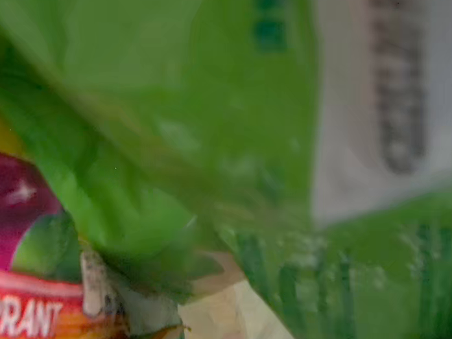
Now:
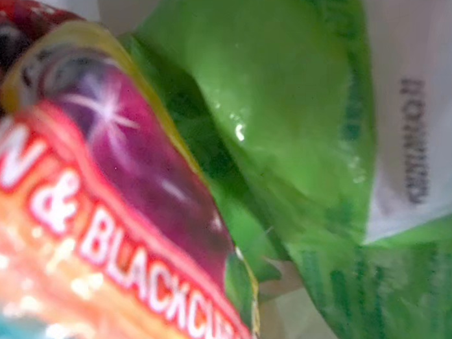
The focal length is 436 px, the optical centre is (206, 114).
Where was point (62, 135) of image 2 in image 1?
moved
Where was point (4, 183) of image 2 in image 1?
moved
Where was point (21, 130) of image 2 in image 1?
moved
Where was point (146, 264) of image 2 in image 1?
moved
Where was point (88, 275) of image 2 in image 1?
moved
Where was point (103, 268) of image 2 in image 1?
moved
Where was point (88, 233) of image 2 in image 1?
moved
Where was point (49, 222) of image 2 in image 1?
moved
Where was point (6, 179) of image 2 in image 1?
moved
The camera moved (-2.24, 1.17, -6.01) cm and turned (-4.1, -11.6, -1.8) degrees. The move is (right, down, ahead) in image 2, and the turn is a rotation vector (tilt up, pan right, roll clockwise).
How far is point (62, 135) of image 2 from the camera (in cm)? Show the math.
Same point in image 1: it moved, so can't triangulate
Depth ≈ 6.6 cm
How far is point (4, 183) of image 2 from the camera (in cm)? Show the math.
Same point in image 1: it moved, so can't triangulate
Depth ≈ 6.0 cm
